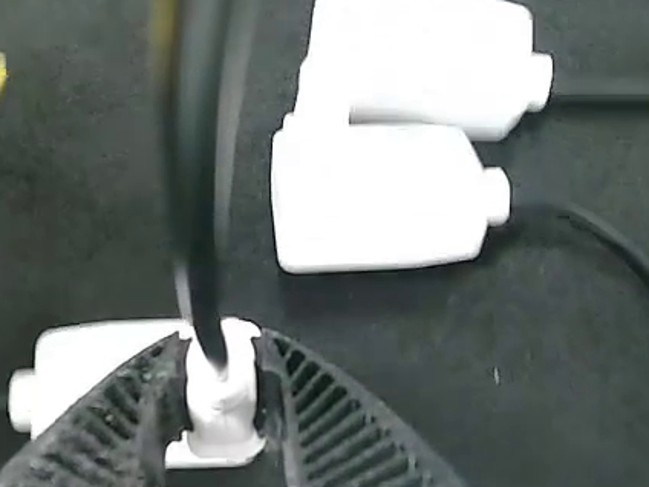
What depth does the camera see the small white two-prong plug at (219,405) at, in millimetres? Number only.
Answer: 118
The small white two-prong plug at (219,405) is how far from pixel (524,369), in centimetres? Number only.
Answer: 8
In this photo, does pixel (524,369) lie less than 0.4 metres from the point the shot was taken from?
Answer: Yep
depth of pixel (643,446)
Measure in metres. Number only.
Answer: 0.17
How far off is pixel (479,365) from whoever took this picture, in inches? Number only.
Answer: 7
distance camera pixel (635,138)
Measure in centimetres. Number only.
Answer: 18
